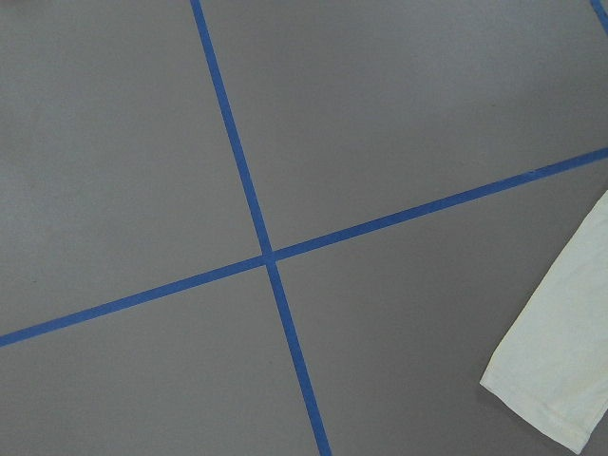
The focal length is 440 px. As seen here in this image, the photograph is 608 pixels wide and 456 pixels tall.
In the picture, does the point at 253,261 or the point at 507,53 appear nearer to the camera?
the point at 253,261

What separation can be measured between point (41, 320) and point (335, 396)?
288mm

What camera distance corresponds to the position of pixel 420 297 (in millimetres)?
407

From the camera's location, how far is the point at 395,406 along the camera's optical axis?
0.389 m

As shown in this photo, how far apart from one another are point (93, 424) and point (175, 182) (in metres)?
0.236

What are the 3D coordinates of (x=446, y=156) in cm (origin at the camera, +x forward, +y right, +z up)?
(43.2, 13.8, 7.3)

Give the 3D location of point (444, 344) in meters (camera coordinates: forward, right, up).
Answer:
(0.397, 0.125, -0.102)

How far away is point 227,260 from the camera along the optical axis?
423 mm

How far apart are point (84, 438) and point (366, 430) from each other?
0.254 m

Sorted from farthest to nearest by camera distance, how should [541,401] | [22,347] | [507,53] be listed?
[507,53]
[22,347]
[541,401]

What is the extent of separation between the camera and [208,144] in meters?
0.448

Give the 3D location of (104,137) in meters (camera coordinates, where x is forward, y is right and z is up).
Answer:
(0.456, -0.206, 0.096)

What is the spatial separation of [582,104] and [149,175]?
436 millimetres

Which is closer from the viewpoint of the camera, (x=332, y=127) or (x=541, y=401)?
(x=541, y=401)

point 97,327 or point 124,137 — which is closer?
point 97,327

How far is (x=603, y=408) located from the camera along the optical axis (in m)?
0.376

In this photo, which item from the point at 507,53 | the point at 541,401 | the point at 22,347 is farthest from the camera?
the point at 507,53

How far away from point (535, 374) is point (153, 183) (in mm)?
397

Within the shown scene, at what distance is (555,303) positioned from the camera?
15.62 inches

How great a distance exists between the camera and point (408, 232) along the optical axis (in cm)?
41.9

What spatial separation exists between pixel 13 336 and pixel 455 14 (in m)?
0.546

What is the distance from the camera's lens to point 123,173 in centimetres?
44.7

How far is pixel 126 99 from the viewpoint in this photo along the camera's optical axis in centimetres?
46.3
